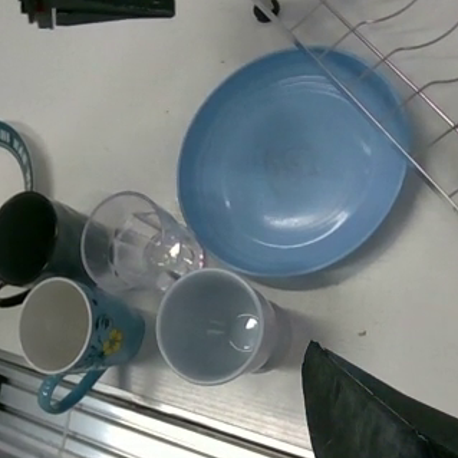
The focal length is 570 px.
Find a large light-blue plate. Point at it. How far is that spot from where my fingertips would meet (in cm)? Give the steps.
Where the fingertips would meet: pixel (140, 360), depth ≈ 14.9 cm
Large light-blue plate: pixel (290, 177), depth ≈ 49.0 cm
Forward = object depth - fingertip depth = 49.0 - 14.9 = 34.1 cm
Right of the fingertips ≈ 11.8 cm
Down from the fingertips ≈ -11.7 cm
Distance = √(forward² + right² + down²) = √(34.1² + 11.8² + (-11.7)²) = 37.9 cm
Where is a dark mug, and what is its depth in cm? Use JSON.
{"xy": [36, 231], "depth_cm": 56.7}
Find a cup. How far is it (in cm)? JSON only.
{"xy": [78, 310], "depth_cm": 49.7}
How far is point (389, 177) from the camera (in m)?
0.43
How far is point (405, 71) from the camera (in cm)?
45.4
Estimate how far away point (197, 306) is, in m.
0.45
